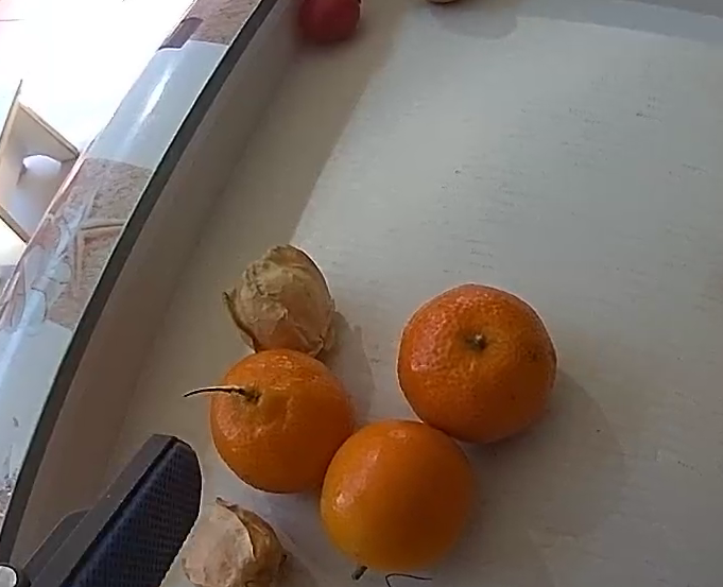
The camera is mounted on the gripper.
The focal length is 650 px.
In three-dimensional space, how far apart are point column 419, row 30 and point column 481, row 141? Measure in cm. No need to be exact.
about 6cm

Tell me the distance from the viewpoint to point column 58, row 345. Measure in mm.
about 208mm

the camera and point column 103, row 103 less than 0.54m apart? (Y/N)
N

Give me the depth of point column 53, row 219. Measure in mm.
about 236mm

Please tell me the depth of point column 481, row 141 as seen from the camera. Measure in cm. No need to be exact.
about 21cm

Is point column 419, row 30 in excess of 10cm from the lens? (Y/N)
Y

